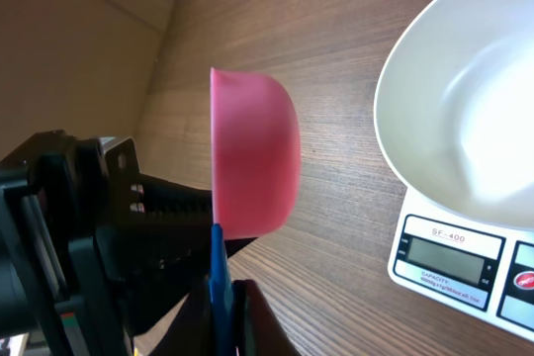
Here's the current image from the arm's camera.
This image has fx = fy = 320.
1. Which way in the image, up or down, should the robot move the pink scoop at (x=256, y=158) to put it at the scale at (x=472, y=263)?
down
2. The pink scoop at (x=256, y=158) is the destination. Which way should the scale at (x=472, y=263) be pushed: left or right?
left
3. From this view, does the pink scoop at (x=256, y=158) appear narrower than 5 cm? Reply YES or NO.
YES
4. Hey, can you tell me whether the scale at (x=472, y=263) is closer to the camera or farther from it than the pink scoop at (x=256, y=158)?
farther
